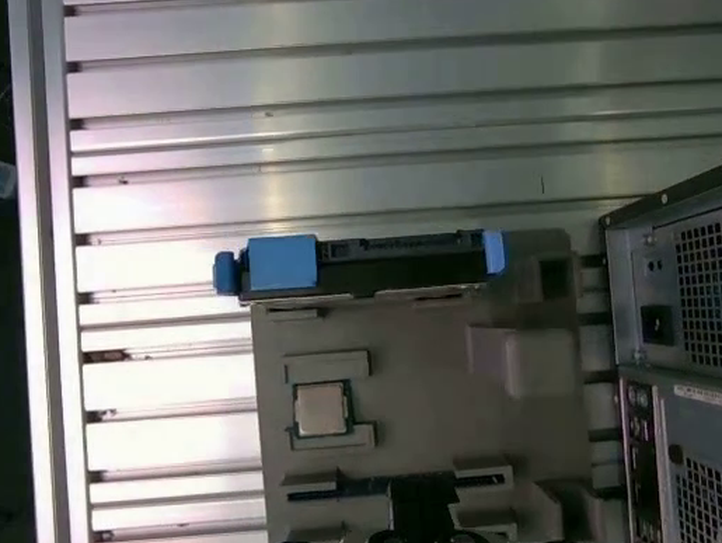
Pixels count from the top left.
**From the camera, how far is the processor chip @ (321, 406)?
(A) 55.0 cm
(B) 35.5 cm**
B

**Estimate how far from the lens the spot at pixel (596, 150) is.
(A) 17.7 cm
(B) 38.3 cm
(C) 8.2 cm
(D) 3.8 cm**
B

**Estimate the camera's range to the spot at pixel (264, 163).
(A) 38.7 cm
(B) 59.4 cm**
A

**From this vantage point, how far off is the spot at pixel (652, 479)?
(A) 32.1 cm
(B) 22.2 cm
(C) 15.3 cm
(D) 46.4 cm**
A

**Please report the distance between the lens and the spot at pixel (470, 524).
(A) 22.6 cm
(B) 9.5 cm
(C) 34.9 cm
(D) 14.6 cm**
C

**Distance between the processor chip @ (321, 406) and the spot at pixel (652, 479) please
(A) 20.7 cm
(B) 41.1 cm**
A

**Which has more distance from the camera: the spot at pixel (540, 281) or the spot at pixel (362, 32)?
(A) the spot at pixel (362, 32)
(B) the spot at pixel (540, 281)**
A

